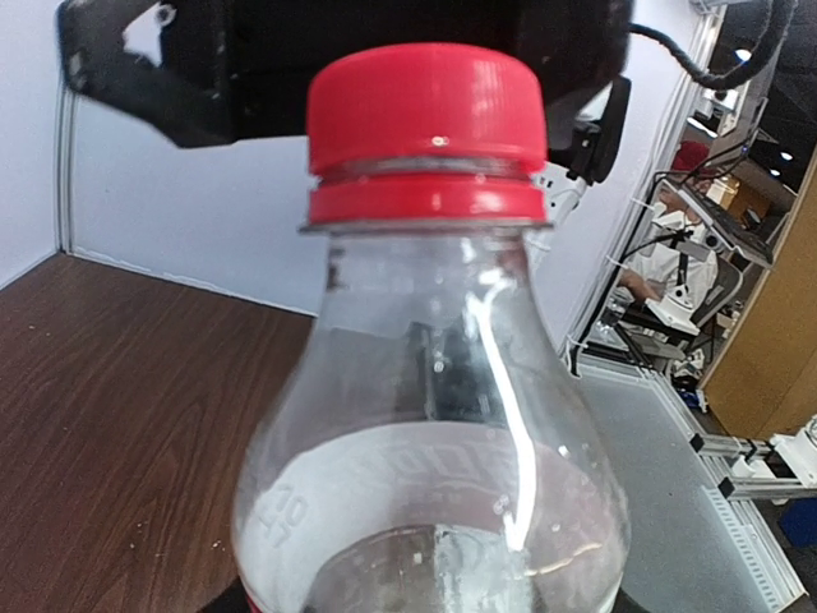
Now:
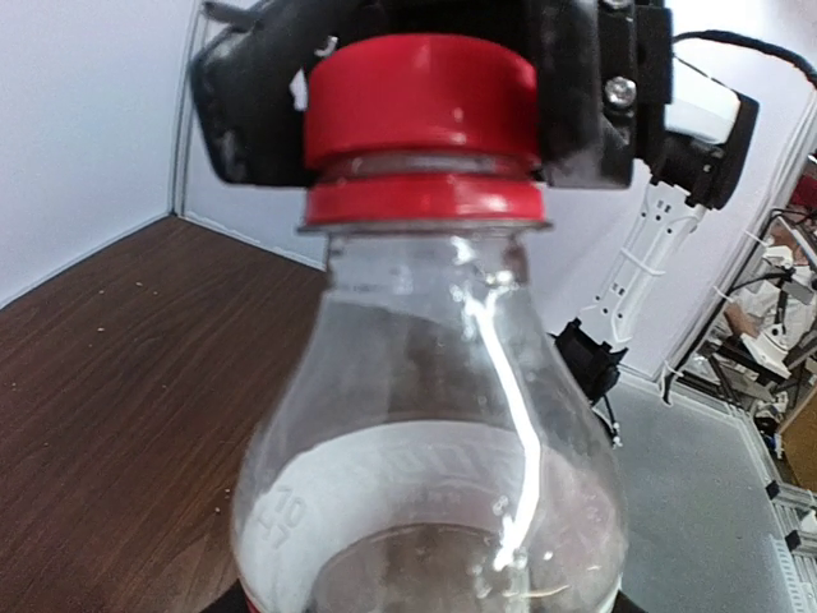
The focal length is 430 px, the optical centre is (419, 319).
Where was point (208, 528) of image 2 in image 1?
[126, 565]
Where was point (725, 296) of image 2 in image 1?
[619, 264]
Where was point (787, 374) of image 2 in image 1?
[696, 332]
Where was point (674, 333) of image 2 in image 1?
[573, 307]
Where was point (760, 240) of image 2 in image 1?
[647, 205]
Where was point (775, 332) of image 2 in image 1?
[679, 293]
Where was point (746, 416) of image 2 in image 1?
[659, 377]
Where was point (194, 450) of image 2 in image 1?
[102, 488]
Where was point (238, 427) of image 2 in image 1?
[141, 459]
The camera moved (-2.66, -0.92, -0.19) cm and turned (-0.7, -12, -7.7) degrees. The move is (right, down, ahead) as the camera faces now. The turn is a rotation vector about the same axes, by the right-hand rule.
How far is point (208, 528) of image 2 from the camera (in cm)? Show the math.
In image 1: (126, 565)
Lens distortion: too large to triangulate
Depth by eye ≈ 30.8 cm
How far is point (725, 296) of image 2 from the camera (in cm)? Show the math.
In image 1: (619, 264)
Lens distortion: too large to triangulate
Depth by eye ≈ 60.8 cm
